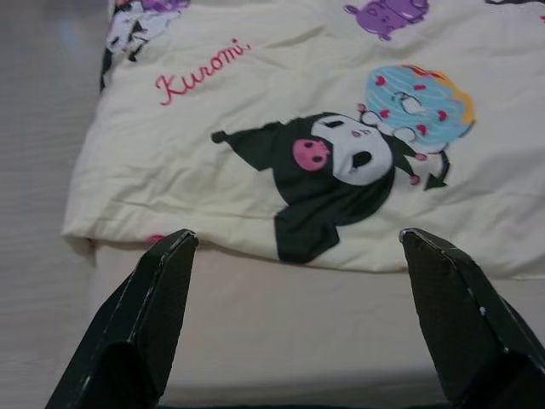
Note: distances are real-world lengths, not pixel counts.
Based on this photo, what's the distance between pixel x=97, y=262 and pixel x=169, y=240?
Around 0.364 m, point to point.

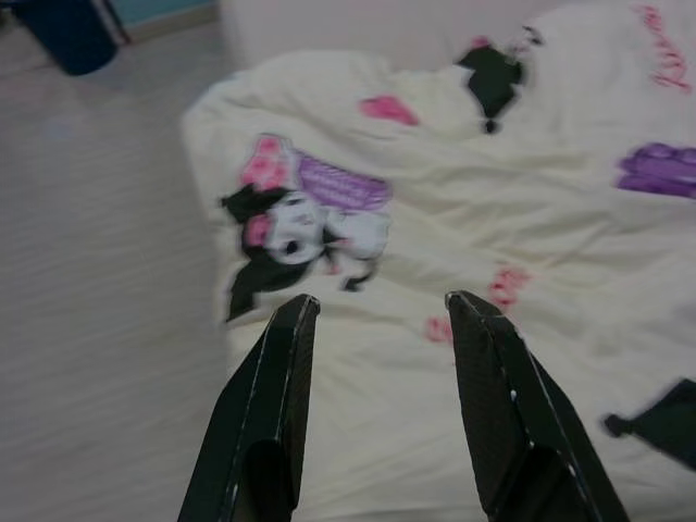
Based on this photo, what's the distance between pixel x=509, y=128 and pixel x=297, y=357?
Around 0.515 m, point to point.

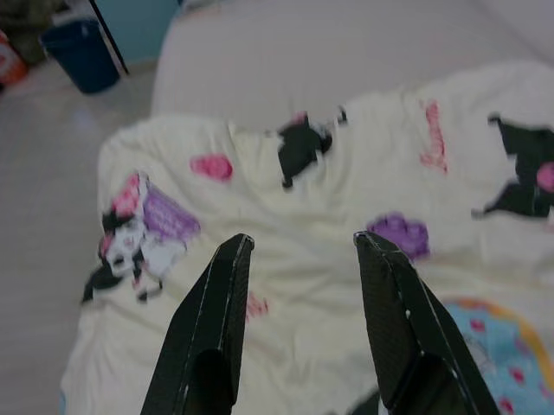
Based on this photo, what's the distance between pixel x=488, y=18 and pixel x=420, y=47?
Around 0.214 m, point to point.

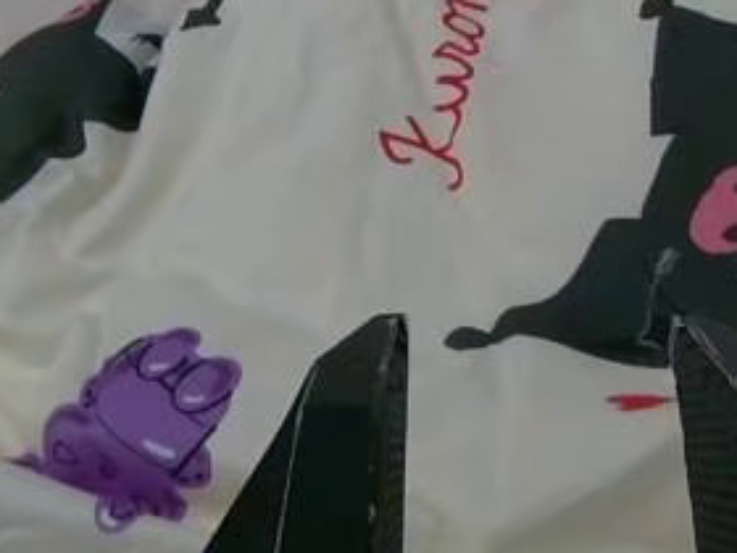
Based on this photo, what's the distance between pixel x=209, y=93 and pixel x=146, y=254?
Around 0.101 m, point to point.

